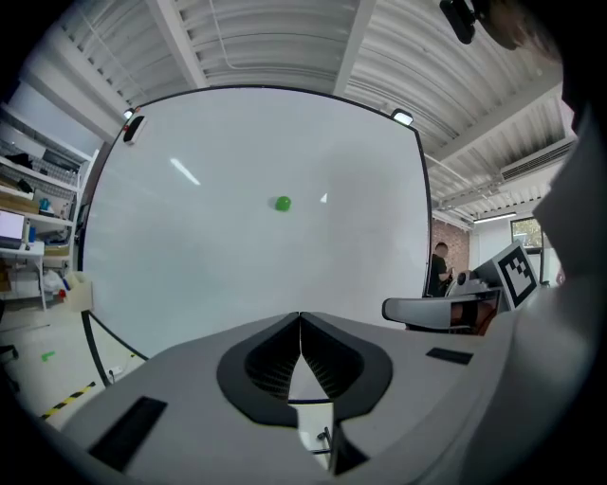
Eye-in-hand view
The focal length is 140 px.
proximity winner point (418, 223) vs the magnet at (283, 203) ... The magnet at (283, 203)
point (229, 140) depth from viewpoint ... 28.9 cm
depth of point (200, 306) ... 25.1 cm
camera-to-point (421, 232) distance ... 33.5 cm
